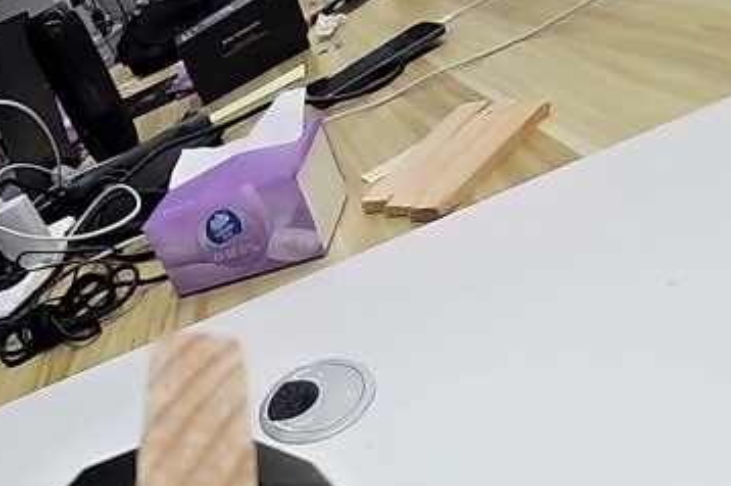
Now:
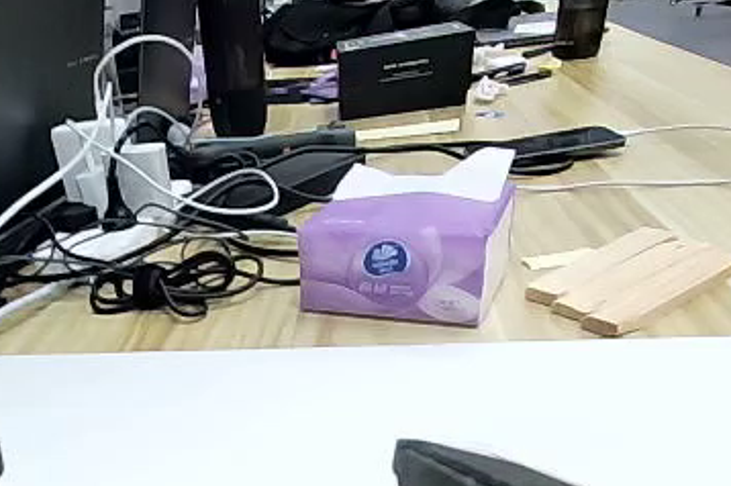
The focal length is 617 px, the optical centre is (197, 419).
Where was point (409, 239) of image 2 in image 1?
[233, 202]
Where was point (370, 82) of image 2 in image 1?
[215, 61]
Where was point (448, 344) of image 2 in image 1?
[300, 279]
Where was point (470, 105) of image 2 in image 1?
[314, 46]
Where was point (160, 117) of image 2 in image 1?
[25, 170]
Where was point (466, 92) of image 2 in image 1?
[307, 36]
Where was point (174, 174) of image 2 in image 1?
[56, 215]
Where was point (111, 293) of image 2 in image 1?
[16, 344]
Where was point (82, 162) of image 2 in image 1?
out of view
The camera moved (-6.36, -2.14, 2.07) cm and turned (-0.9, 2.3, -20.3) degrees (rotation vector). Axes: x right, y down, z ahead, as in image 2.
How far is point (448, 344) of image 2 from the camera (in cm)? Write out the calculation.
Same point in image 1: (300, 279)
Lens distortion: small
Without the rotation = (300, 279) rotated by (0.9, -2.3, 20.3) degrees = (319, 310)
Parallax in x = 319 - 448 = -129 px
Pixels from centre = 319 - 197 = 122 px
Depth = (focal length * move right - pixels from centre * move ahead) / parallax = (617 * (-6.36) - 122 * 2.07) / (-129) = (-3924.12 - 252.54) / (-129) = -4176.66 / (-129) = 32.4 cm
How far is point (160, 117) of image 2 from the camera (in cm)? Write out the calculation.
Same point in image 1: (25, 170)
Lens distortion: small
Without the rotation = (25, 170) rotated by (0.9, -2.3, 20.3) degrees = (98, 107)
Parallax in x = 98 - 160 = -62 px
Pixels from centre = 98 - 197 = -99 px
Depth = (focal length * move right - pixels from centre * move ahead) / parallax = (617 * (-6.36) - (-99) * 2.07) / (-62) = (-3924.12 - (-204.93)) / (-62) = -3719.19 / (-62) = 60.0 cm
